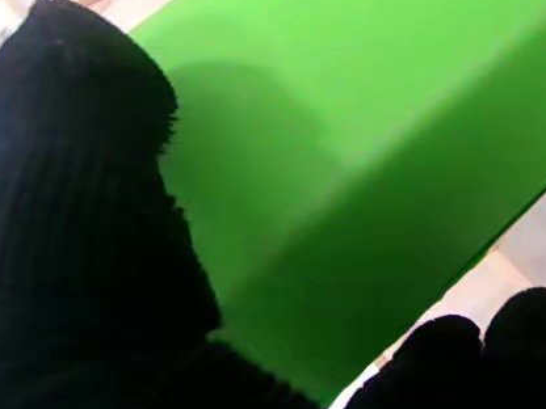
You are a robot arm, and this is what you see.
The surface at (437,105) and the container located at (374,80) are 0.011 meters apart.
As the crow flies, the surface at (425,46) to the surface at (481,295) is 0.403 meters.
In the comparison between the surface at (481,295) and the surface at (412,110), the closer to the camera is the surface at (412,110).
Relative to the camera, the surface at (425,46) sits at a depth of 0.108 meters.
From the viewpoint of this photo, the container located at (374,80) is 0.108 meters away.
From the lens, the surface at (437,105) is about 0.103 meters away.
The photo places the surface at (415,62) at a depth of 0.107 meters.
